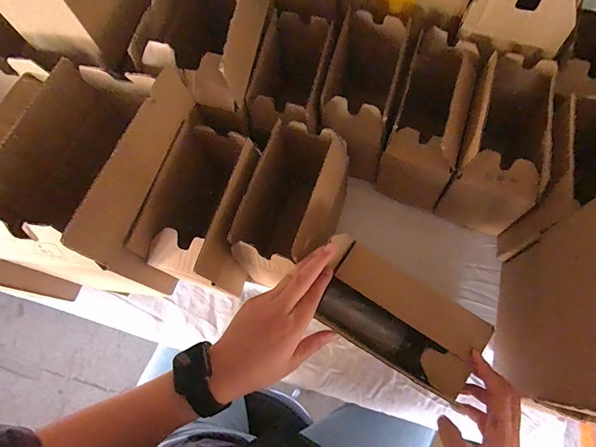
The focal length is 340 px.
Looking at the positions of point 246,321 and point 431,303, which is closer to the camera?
point 246,321

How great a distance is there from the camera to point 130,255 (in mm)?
387

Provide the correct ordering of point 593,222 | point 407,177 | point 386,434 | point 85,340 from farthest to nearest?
1. point 85,340
2. point 386,434
3. point 407,177
4. point 593,222

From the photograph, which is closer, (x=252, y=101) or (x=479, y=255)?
(x=252, y=101)

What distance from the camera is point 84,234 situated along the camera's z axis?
1.067 feet

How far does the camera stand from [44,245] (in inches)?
13.43

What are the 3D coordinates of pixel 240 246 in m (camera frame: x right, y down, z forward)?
(-0.062, 0.026, 0.376)

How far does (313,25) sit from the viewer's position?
0.513 metres

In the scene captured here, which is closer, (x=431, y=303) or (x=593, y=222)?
(x=593, y=222)

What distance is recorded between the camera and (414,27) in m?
0.516

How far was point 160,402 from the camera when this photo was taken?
1.041 ft

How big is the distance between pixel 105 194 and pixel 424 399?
458 mm

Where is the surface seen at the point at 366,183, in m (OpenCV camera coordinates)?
(0.110, -0.064, 0.551)

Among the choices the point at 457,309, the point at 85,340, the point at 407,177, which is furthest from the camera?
the point at 85,340

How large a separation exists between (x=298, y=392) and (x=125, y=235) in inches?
29.39

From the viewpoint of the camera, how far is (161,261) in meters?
0.408

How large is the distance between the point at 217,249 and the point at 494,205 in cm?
35.9

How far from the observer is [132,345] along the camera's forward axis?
3.746 ft

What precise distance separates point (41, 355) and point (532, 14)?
1481 millimetres

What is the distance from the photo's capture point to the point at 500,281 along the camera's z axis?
1.628 ft

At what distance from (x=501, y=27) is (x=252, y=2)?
1.075 ft

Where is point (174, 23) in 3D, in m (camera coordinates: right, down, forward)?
(-0.186, -0.301, 0.518)
